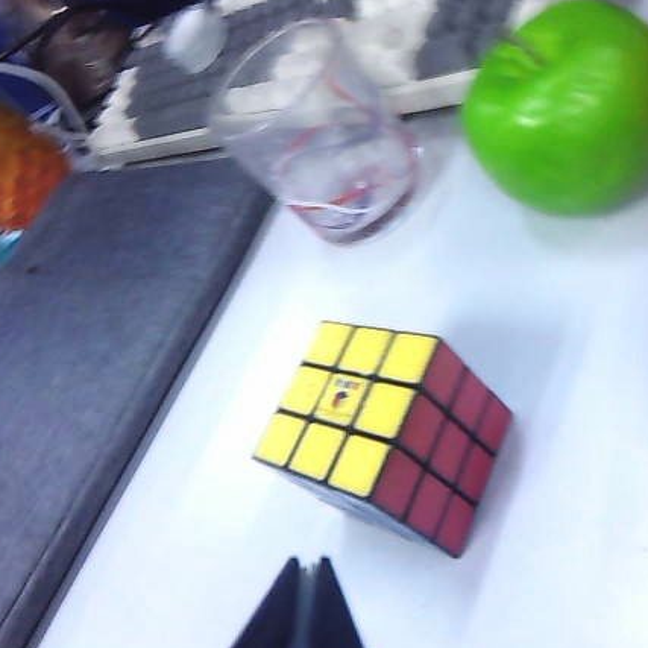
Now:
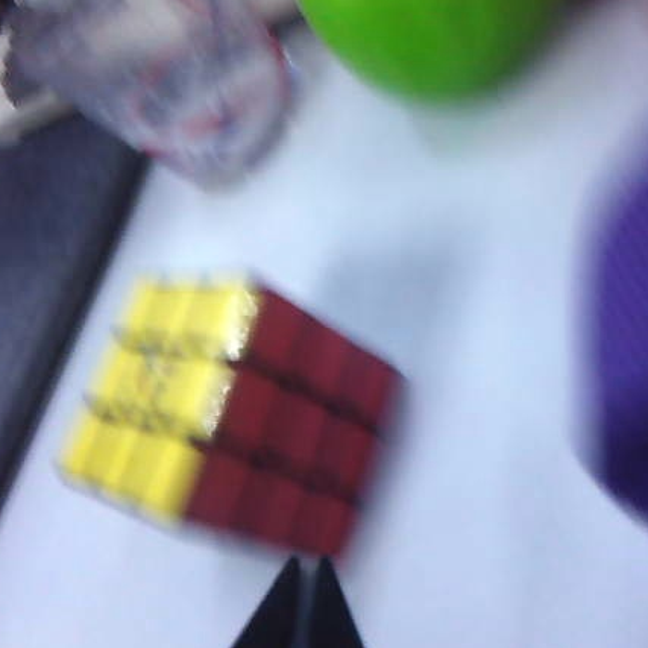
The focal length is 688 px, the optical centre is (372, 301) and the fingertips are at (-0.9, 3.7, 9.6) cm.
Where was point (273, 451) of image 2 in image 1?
[435, 460]
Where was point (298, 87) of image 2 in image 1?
[420, 172]
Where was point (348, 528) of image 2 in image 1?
[470, 524]
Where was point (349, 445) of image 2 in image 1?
[480, 462]
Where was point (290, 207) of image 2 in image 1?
[415, 269]
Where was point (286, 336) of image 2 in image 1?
[450, 375]
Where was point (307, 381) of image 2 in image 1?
[460, 412]
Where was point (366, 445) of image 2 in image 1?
[489, 463]
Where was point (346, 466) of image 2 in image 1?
[476, 478]
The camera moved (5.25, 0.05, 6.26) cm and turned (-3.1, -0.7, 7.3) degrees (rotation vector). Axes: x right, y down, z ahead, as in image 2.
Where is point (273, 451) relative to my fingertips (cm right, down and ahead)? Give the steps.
Match in image 1: (435, 460)
Lens distortion: small
With the camera's turn undone = (435, 460) rotated by (3.1, 0.7, -7.3) degrees = (460, 412)
Parallax in x = 460 - 273 = 187 px
Pixels from centre = 460 - 372 = 88 px
Depth = (focal length * move right - pixels from centre * move ahead) / parallax = (688 * 5.25 - 88 * 6.26) / 187 = (3612 - 550.88) / 187 = 3061.12 / 187 = 16.4 cm
Right of the camera = (x - centre x) * depth / focal length = (273 - 372) * 16.4 / 688 = -2.4 cm
Down from the camera = (y - centre y) * depth / focal length = (451 - 301) * 16.4 / 688 = 3.6 cm
Offset = (right, down, depth) - fingertips = (-2.4, 3.6, 16.4) - (-0.9, 3.7, 9.6) = (-1.5, -0.1, 6.8) cm
Between the fingers? no
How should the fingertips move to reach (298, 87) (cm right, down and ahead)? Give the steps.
Match in image 1: (420, 172)
Lens distortion: small
With the camera's turn undone = (420, 172) rotated by (3.1, 0.7, -7.3) degrees = (410, 127)
Parallax in x = 410 - 298 = 112 px
Pixels from centre = 410 - 372 = 38 px
Depth = (focal length * move right - pixels from centre * move ahead) / parallax = (688 * 5.25 - 38 * 6.26) / 112 = (3612 - 237.88) / 112 = 3374.12 / 112 = 30.1 cm
Right of the camera = (x - centre x) * depth / focal length = (298 - 372) * 30.1 / 688 = -3.2 cm
Down from the camera = (y - centre y) * depth / focal length = (87 - 301) * 30.1 / 688 = -9.4 cm
Offset = (right, down, depth) - fingertips = (-3.2, -9.4, 30.1) - (-0.9, 3.7, 9.6) = (-2.3, -13.1, 20.5) cm
Between the fingers? no
